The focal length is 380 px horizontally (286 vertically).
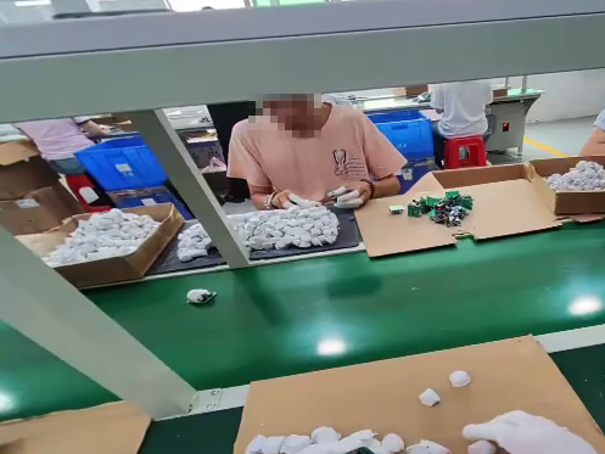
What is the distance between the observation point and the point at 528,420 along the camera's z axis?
0.263 metres

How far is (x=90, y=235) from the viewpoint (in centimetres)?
112.5

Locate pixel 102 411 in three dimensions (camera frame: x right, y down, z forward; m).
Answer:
(-0.246, 0.308, 0.525)

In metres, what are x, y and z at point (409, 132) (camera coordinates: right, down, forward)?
(0.804, -0.935, 3.035)

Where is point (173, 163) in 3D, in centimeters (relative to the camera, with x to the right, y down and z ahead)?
(-19.2, -12.4, 77.7)

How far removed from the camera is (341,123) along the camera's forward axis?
4.148ft

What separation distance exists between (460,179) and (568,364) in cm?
117.3

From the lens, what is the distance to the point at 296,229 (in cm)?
93.0

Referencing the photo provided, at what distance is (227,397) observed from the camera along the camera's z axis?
487 millimetres

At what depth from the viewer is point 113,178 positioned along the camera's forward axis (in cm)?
390.8

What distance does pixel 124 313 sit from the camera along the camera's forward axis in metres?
0.831

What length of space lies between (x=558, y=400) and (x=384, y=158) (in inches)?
45.29

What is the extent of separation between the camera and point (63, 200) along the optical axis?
4.582 metres

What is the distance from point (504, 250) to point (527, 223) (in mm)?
112

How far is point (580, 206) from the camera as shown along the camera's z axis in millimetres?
741
